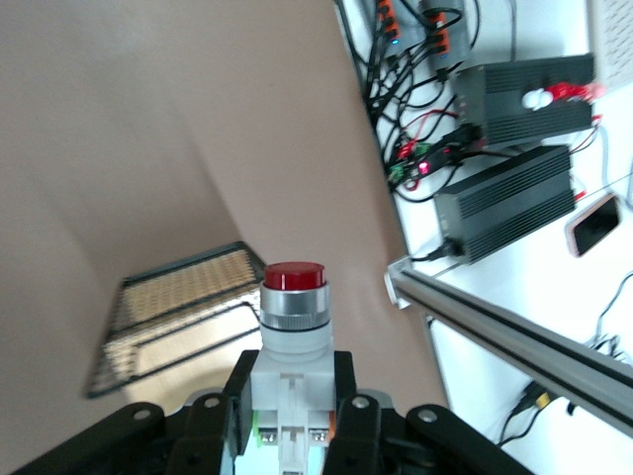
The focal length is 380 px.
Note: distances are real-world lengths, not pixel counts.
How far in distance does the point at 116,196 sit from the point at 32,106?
120 mm

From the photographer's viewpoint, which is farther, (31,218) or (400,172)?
(400,172)

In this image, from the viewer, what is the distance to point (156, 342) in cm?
29.9

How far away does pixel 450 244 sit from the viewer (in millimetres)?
619

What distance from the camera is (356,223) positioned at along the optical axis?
56.8cm

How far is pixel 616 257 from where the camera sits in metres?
0.819

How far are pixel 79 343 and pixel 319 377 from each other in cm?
44.8

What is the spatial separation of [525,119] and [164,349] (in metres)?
0.580

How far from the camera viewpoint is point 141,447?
103 millimetres

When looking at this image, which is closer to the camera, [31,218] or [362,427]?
[362,427]

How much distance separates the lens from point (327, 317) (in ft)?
0.484

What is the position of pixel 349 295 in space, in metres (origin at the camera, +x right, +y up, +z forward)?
(0.046, -0.082, 0.588)

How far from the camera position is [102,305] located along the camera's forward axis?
0.464m

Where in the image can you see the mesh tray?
[178,312]

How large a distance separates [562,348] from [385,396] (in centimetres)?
28.6

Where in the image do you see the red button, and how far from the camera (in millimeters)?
(293, 322), 139 millimeters

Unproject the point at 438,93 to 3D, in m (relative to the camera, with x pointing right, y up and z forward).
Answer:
(0.181, 0.225, 0.580)

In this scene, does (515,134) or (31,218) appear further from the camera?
(515,134)

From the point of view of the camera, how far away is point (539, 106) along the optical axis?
574mm
